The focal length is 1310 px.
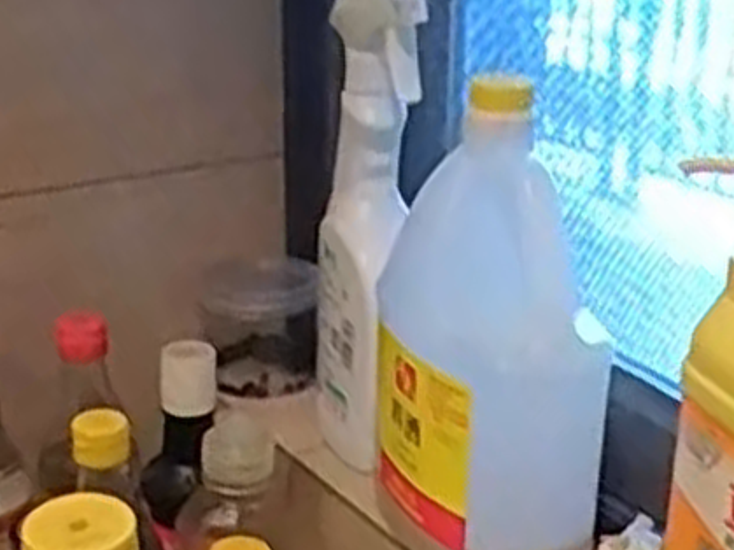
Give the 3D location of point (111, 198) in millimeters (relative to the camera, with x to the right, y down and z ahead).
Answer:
(-167, -50, 856)

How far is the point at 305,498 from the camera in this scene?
786 mm

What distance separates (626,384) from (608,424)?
2.3 cm

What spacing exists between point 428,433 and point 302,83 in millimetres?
307

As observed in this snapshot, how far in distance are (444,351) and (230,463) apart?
0.501 ft

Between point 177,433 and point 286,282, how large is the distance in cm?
16.1

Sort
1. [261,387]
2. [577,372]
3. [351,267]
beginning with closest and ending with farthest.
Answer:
[577,372] → [351,267] → [261,387]

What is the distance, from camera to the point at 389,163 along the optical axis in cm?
74.0

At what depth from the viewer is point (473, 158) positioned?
0.63m

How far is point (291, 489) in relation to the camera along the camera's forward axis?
0.78 meters

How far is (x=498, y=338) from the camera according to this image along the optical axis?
614mm

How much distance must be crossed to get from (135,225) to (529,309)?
347 mm

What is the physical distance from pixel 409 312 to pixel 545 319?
69mm

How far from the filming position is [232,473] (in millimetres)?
708

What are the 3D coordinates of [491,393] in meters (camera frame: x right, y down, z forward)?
(0.058, 0.055, 0.610)

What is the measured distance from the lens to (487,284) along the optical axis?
0.62m

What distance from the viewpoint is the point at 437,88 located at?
0.81 meters

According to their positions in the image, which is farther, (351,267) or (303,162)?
(303,162)

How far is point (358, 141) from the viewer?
0.74 metres

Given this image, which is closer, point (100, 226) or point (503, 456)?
point (503, 456)

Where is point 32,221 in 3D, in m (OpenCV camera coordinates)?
(-0.212, -0.034, 0.831)

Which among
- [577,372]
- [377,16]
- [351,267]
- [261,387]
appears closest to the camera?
[577,372]

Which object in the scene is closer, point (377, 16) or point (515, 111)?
point (515, 111)
